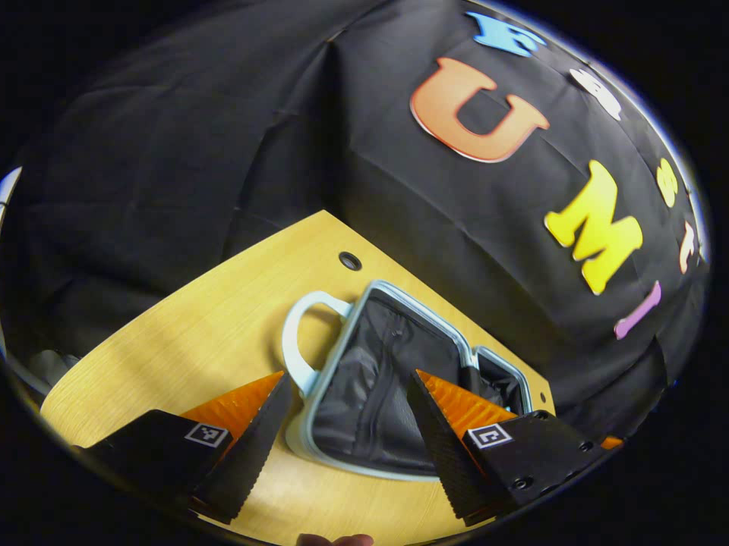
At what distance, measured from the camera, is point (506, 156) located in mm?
400

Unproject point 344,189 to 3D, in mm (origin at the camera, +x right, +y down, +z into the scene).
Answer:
(-45, -215, 518)

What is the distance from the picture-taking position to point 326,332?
296 millimetres

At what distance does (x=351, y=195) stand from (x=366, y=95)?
271 millimetres

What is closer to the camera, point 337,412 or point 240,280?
point 337,412

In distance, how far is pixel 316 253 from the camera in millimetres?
410

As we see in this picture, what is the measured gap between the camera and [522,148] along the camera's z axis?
0.378m

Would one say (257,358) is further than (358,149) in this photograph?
No

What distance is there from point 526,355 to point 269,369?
32.20 inches

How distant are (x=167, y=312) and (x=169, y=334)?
0.088ft

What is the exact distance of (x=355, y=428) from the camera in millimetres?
178

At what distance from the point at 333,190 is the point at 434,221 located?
0.244 meters

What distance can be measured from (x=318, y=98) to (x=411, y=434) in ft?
2.234

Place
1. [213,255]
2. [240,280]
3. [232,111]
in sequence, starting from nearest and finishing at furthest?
[240,280] < [232,111] < [213,255]

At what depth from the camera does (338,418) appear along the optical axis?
0.176 metres

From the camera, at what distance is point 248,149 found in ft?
1.361

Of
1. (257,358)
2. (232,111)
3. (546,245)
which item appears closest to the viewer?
(257,358)

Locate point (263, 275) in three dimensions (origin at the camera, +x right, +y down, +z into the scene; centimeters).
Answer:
(-13.2, 0.4, 29.8)

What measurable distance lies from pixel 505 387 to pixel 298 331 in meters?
0.479

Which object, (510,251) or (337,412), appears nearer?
(337,412)

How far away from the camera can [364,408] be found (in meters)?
0.203

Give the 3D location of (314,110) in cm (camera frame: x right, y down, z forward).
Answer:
(-10.8, -41.1, 41.0)

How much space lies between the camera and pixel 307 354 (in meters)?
0.257
